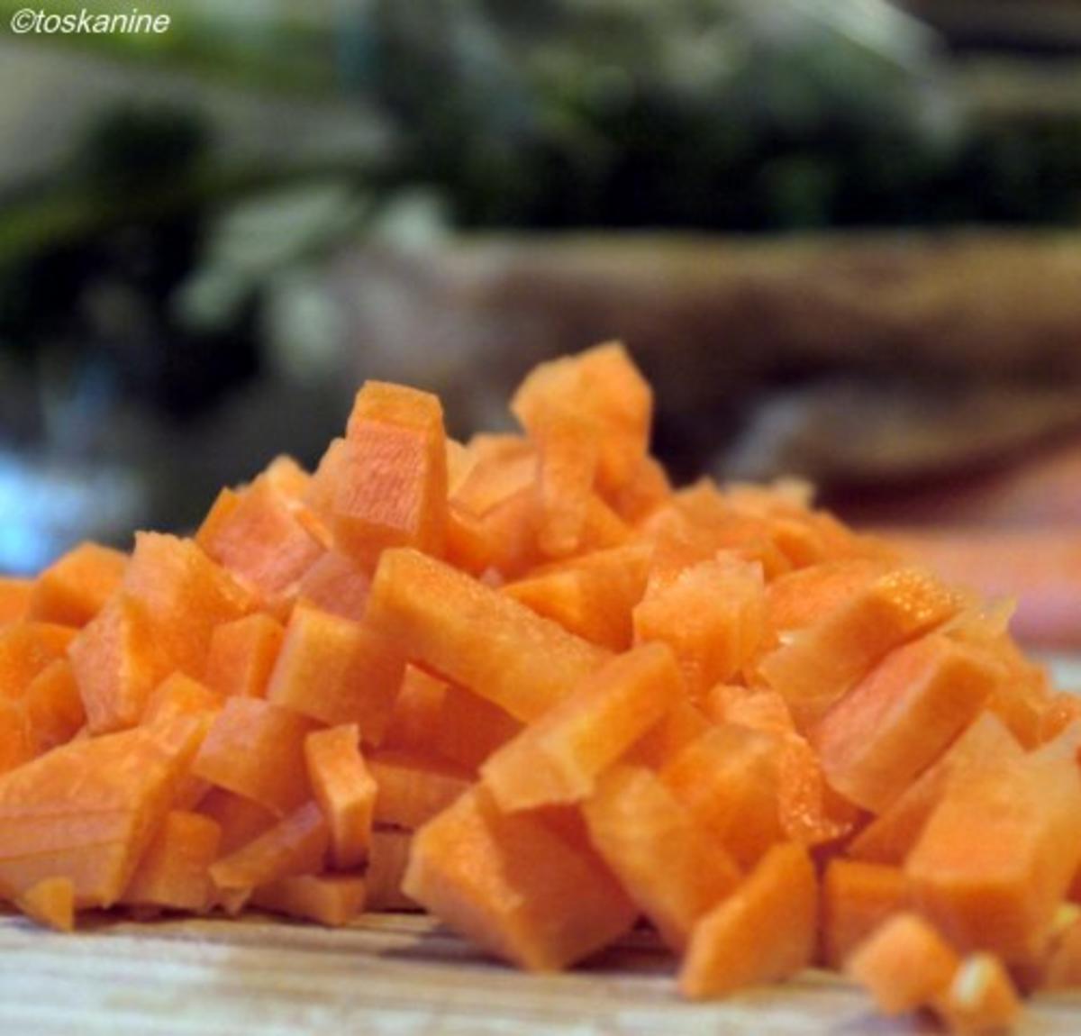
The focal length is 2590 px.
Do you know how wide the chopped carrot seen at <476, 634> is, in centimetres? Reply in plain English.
The physical width of the chopped carrot seen at <476, 634> comes out to 0.7 cm.
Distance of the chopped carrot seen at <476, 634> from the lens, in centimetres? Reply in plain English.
In this image, the depth of the chopped carrot seen at <476, 634> is roughly 18.3 cm.
